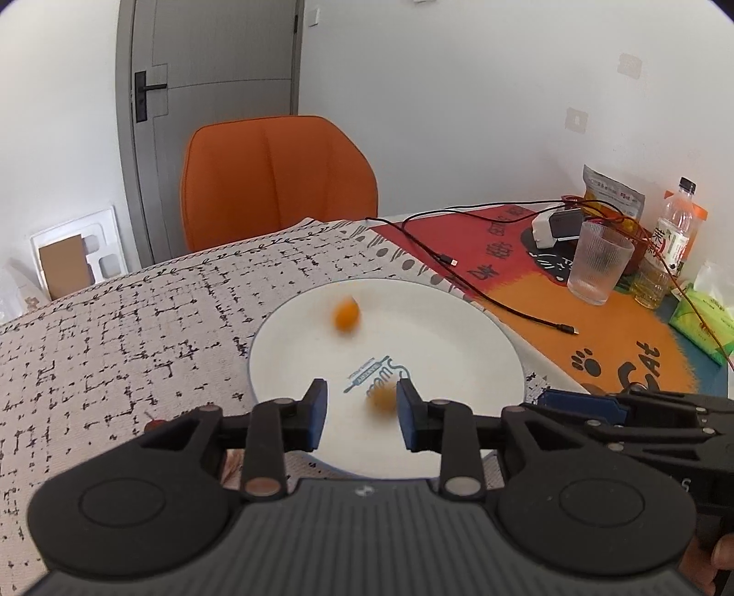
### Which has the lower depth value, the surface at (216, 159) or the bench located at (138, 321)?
bench located at (138, 321)

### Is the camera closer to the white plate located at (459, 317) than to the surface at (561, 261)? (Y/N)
Y.

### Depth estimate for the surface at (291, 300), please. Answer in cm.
29.2

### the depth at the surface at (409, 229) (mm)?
557

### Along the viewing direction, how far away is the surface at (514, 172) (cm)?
78.0

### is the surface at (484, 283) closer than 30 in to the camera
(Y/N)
Y.

